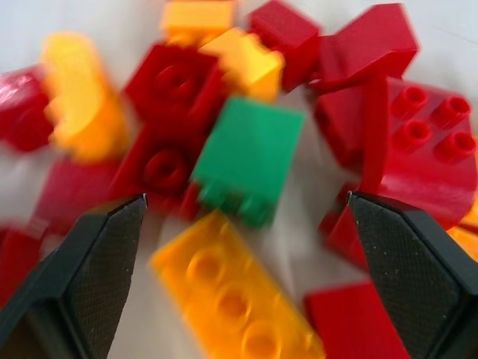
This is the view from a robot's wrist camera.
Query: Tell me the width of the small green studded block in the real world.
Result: About 3.1 cm
